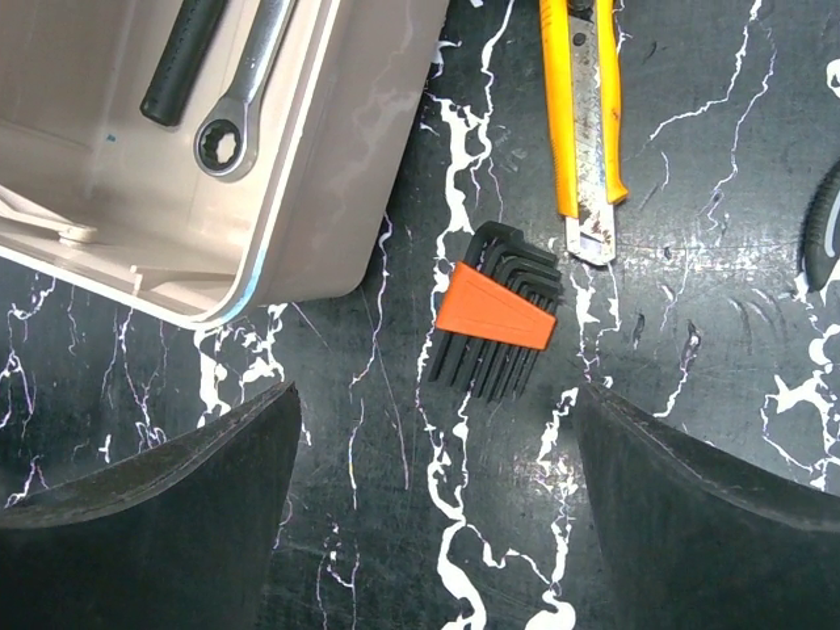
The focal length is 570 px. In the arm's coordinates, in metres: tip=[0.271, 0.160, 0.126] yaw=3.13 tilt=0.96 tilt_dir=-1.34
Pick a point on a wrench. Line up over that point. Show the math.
Wrench: at (231, 124)
Going straight down, the gripper lands at: (504, 369)
Offset right in the picture ≈ -0.134 m
Offset up in the picture ≈ 0.123 m
Picture right, in the arm's axes = (cos(yaw), sin(yaw)) = (cos(3.13), sin(3.13)) = (-1.000, 0.012)
Picture up, in the arm's axes = (-sin(yaw), cos(yaw)) = (-0.012, -1.000)
Move = offset right × picture right + offset up × picture up = -0.134 × (-1.000, 0.012) + 0.123 × (-0.012, -1.000) = (0.133, -0.125) m
Goal = tip + move = (0.271, 0.160) + (0.133, -0.125) = (0.404, 0.035) m
Length of the move = √(0.133² + (-0.125)²) = 0.183 m
Lined up to begin with (within 0.02 m)? 0.183 ≥ 0.02, so no
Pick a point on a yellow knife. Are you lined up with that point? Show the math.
Yellow knife: at (579, 33)
Going straight down, the gripper lands at: (504, 369)
Offset right in the picture ≈ 0.036 m
Offset up in the picture ≈ 0.140 m
Picture right, in the arm's axes = (cos(yaw), sin(yaw)) = (cos(3.13), sin(3.13)) = (-1.000, 0.012)
Picture up, in the arm's axes = (-sin(yaw), cos(yaw)) = (-0.012, -1.000)
Move = offset right × picture right + offset up × picture up = 0.036 × (-1.000, 0.012) + 0.140 × (-0.012, -1.000) = (-0.038, -0.140) m
Goal = tip + move = (0.271, 0.160) + (-0.038, -0.140) = (0.233, 0.020) m
Length of the move = √((-0.038)² + (-0.140)²) = 0.145 m
Lined up (within 0.02 m)? 0.145 ≥ 0.02, so no
